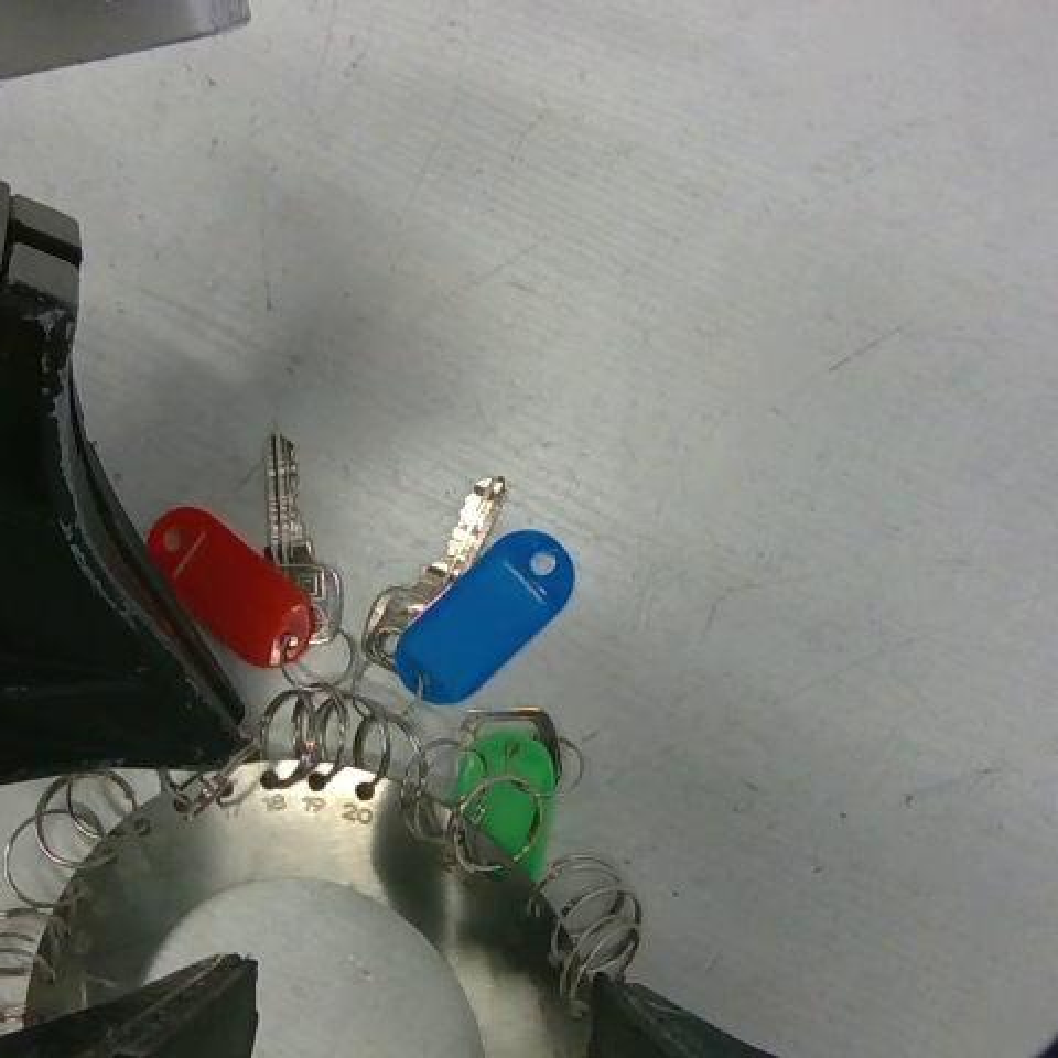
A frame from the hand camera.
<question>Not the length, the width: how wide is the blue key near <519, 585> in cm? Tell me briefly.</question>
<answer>Something like 2.0 cm.</answer>
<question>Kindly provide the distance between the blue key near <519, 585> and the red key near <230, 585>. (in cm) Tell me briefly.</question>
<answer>Close to 6.5 cm.</answer>
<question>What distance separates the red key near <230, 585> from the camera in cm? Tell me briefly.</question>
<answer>Estimated at 19.6 cm.</answer>
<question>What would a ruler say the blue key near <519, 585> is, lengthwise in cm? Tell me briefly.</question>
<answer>4.6 cm, roughly.</answer>
